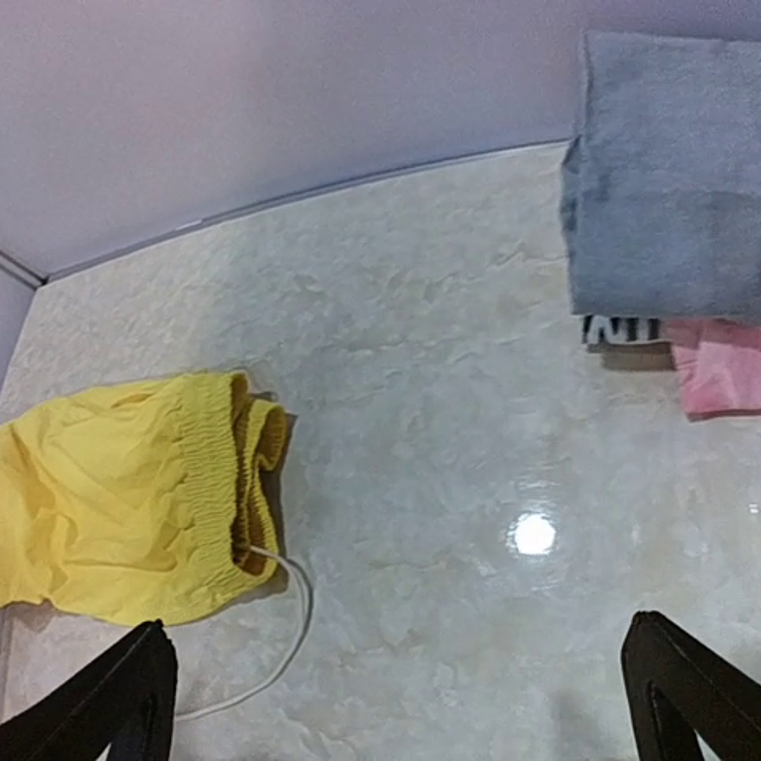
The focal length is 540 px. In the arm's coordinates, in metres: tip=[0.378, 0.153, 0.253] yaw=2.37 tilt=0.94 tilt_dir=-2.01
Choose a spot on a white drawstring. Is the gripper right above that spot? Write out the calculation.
White drawstring: pixel (298, 574)
Going straight down, the gripper lands at: (567, 618)
Offset right in the picture ≈ -0.194 m
Offset up in the picture ≈ 0.039 m
Picture right, in the arm's axes = (cos(yaw), sin(yaw)) = (cos(2.37), sin(2.37)) = (-0.717, 0.697)
Picture up, in the arm's axes = (-sin(yaw), cos(yaw)) = (-0.697, -0.717)
Move = offset right × picture right + offset up × picture up = -0.194 × (-0.717, 0.697) + 0.039 × (-0.697, -0.717) = (0.112, -0.163) m
Target = tip + move = (0.378, 0.153) + (0.112, -0.163) = (0.490, -0.010) m
Distance to move = √(0.112² + (-0.163)²) = 0.198 m
Lined up (within 0.02 m)? 0.198 ≥ 0.02, so no
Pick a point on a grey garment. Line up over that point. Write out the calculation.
Grey garment: pixel (731, 167)
Going straight down, the gripper lands at: (567, 618)
Offset right in the picture ≈ 0.149 m
Offset up in the picture ≈ 0.224 m
Picture right, in the arm's axes = (cos(yaw), sin(yaw)) = (cos(2.37), sin(2.37)) = (-0.717, 0.697)
Picture up, in the arm's axes = (-sin(yaw), cos(yaw)) = (-0.697, -0.717)
Move = offset right × picture right + offset up × picture up = 0.149 × (-0.717, 0.697) + 0.224 × (-0.697, -0.717) = (-0.263, -0.057) m
Target = tip + move = (0.378, 0.153) + (-0.263, -0.057) = (0.115, 0.096) m
Distance to move = √((-0.263)² + (-0.057)²) = 0.269 m
Lined up already (within 0.02 m)? 0.269 ≥ 0.02, so no
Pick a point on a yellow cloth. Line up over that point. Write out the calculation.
Yellow cloth: pixel (114, 506)
Going straight down, the gripper lands at: (567, 618)
Offset right in the picture ≈ -0.381 m
Offset up in the picture ≈ 0.094 m
Picture right, in the arm's axes = (cos(yaw), sin(yaw)) = (cos(2.37), sin(2.37)) = (-0.717, 0.697)
Picture up, in the arm's axes = (-sin(yaw), cos(yaw)) = (-0.697, -0.717)
Move = offset right × picture right + offset up × picture up = -0.381 × (-0.717, 0.697) + 0.094 × (-0.697, -0.717) = (0.208, -0.333) m
Target = tip + move = (0.378, 0.153) + (0.208, -0.333) = (0.586, -0.180) m
Distance to move = √(0.208² + (-0.333)²) = 0.393 m
Lined up already (within 0.02 m)? 0.393 ≥ 0.02, so no
